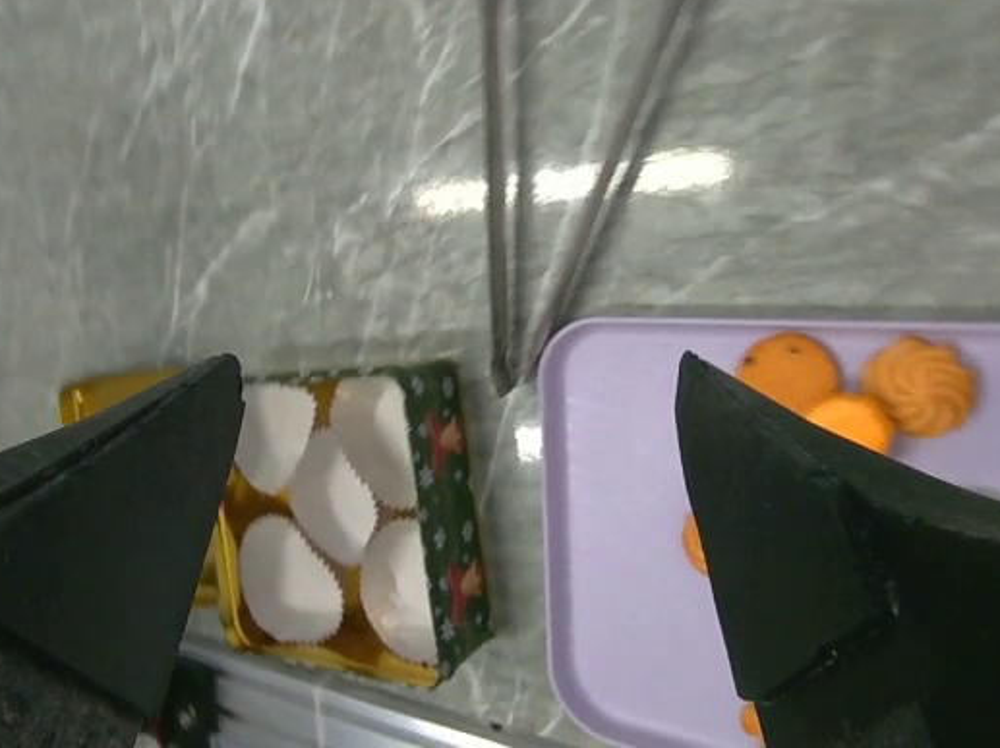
The lilac tray at (635, 646), when compared with the orange cookie at (919, 379) in the photo, sits on the left.
Toward the lilac tray at (635, 646), the orange cookie at (919, 379) must move in the image in this vertical direction: down.
